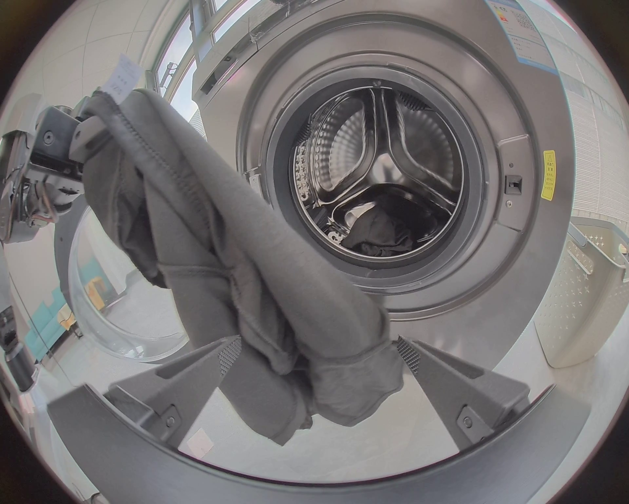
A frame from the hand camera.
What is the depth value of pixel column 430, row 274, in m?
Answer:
About 0.212 m
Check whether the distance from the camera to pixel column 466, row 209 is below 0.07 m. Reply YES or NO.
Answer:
NO
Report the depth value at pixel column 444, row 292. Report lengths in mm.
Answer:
About 213 mm
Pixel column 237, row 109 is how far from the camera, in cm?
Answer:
About 22.5 cm
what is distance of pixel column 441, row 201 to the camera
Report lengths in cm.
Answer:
About 38.7 cm
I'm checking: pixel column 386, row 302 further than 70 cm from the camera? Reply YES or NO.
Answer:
NO
